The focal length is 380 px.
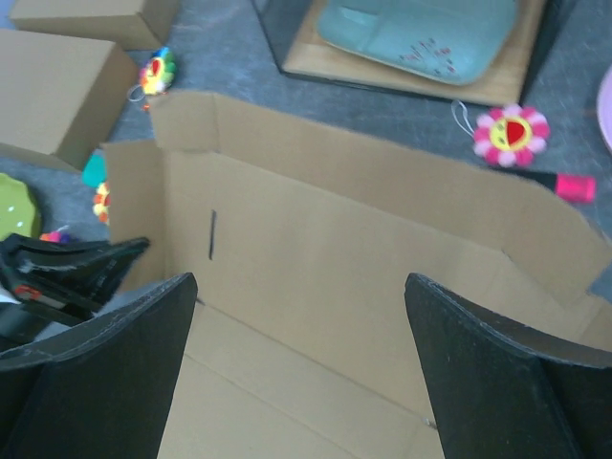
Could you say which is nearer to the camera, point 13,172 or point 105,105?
point 105,105

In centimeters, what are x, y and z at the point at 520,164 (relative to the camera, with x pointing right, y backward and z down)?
(22.5, -38.6, -6.8)

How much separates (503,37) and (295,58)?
0.804ft

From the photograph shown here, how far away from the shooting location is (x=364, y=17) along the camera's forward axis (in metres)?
0.465

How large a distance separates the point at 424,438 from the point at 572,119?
361mm

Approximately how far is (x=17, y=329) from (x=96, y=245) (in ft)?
0.313

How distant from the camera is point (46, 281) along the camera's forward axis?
31.8 cm

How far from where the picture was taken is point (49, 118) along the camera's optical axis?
1.639ft

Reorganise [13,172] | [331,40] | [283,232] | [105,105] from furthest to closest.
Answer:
[13,172] → [105,105] → [331,40] → [283,232]

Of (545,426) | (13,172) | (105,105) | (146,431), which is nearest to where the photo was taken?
(545,426)

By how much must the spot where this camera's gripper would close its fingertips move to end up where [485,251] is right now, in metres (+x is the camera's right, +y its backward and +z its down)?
(0.135, -0.125, -0.005)

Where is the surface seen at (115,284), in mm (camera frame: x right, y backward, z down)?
(-196, -385, 56)

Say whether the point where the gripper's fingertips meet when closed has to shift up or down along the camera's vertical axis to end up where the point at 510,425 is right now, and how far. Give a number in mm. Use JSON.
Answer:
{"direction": "down", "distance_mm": 19}

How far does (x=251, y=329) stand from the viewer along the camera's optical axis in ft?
1.338

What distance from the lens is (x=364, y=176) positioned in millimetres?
292

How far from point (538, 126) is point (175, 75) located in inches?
18.95

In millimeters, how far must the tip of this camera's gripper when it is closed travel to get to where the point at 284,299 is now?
234

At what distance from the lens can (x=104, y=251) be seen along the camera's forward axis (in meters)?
0.365

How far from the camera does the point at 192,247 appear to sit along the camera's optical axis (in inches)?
16.23

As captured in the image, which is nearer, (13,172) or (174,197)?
(174,197)

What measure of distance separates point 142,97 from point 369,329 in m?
0.468

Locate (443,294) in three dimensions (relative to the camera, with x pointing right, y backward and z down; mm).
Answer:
(44, -117, 20)

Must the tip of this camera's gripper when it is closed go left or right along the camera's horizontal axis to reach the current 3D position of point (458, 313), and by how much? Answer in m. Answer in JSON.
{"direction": "right", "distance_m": 0.044}

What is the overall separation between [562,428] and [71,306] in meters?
0.390

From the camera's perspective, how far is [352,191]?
1.003ft

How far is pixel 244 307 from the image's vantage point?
40.5 cm

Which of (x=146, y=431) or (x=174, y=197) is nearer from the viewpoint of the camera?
(x=146, y=431)
